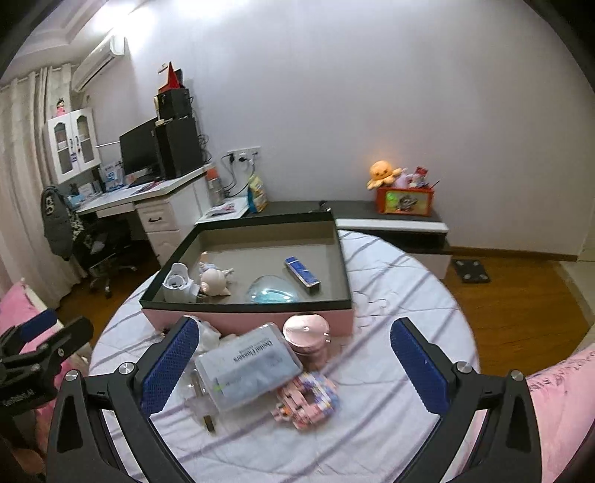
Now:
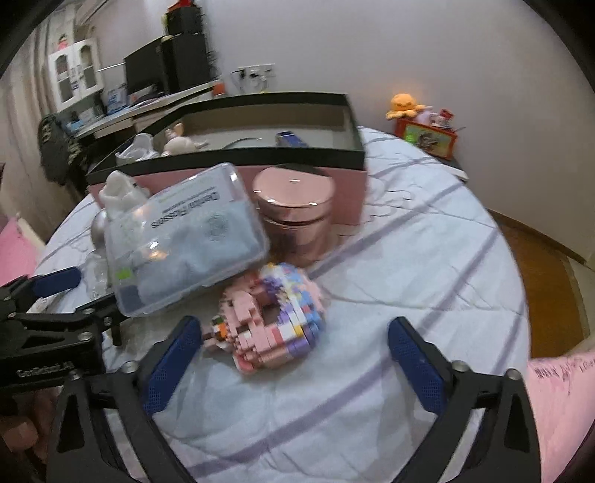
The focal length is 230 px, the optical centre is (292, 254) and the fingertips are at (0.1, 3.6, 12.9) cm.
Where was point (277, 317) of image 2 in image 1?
[314, 399]
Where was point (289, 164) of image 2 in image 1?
[303, 313]
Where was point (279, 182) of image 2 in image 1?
[298, 331]
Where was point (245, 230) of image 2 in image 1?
[289, 360]
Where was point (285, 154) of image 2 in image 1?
[299, 306]
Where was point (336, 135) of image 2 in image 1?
[328, 248]
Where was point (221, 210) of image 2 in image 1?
[274, 350]
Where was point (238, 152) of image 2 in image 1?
[270, 305]
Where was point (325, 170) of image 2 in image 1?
[325, 313]
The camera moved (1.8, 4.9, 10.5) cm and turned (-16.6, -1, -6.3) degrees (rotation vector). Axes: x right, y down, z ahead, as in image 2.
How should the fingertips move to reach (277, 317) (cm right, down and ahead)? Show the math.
Match in image 1: (314, 399)
Lens distortion: noticeable, but triangulation still works here
With the camera's turn undone = (314, 399) rotated by (16.6, 1, 6.3) degrees = (304, 320)
Shift in x = 304 − 277 = 27 px
Pixels from centre = 304 − 292 = 12 px
Depth = (focal length × move right − pixels from centre × move ahead) ÷ shift = (230 × 1.8 − 12 × 10.5) ÷ 27 = (414 − 126) ÷ 27 = 288 ÷ 27 = 10.7 cm
Right of the camera = (x − centre x) × depth ÷ focal length = (277 − 292) × 10.7 ÷ 230 = -0.7 cm
Down from the camera = (y − centre y) × depth ÷ focal length = (317 − 254) × 10.7 ÷ 230 = 2.9 cm
From the fingertips = (right, down, depth) − fingertips = (-0.7, 2.9, 10.7) − (0.1, 3.6, 12.9) = (-0.8, -0.7, -2.2) cm
Between the fingers? maybe
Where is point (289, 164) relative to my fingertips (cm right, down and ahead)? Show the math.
Match in image 1: (303, 313)
Lens distortion: small
With the camera's turn undone = (303, 313) rotated by (16.6, 1, 6.3) degrees = (304, 246)
Shift in y = 246 − 164 = 82 px
Pixels from centre = 246 − 254 = -8 px
Depth = (focal length × move down − pixels from centre × move ahead) ÷ shift = (230 × 4.9 − (-8) × 10.5) ÷ 82 = (1127 − (-84)) ÷ 82 = 1211 ÷ 82 = 14.8 cm
Right of the camera ≈ -0.2 cm
Down from the camera ≈ -6.1 cm
From the fingertips = (right, down, depth) − fingertips = (-0.2, -6.1, 14.8) − (0.1, 3.6, 12.9) = (-0.3, -9.7, 1.9) cm
Between the fingers? no
